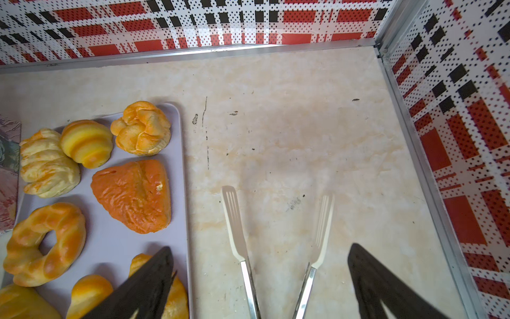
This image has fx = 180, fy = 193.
> open gripper how much for the round bun at (140,130)?
A: 16.9 cm
B: 8.6 cm
B: 8.6 cm
